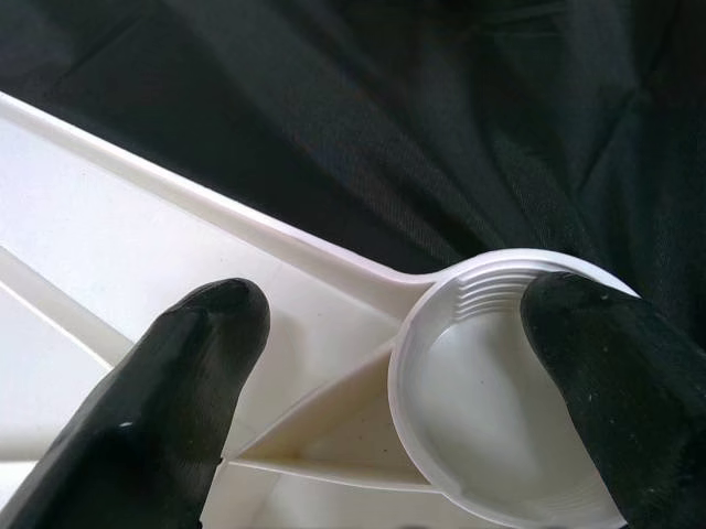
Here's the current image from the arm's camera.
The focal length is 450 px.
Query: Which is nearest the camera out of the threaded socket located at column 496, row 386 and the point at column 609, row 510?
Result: the point at column 609, row 510
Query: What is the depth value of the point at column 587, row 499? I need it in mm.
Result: 87 mm
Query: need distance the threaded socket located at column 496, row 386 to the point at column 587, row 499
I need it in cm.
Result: 3.0 cm
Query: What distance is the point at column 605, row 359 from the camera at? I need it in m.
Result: 0.071 m
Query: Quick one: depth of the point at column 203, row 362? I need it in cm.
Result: 6.9 cm
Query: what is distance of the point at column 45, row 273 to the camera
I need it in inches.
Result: 6.5 in
